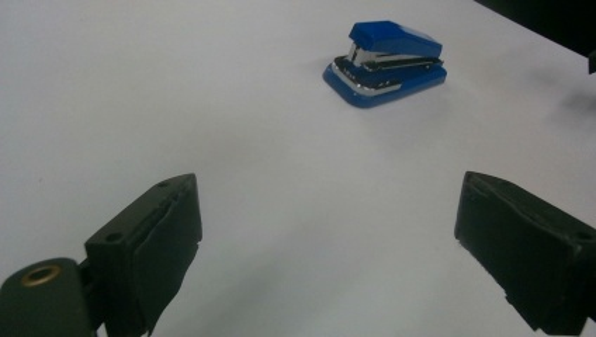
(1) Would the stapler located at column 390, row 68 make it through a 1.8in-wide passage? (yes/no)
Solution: no
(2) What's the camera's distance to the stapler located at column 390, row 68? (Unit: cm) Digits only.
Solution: 26.5
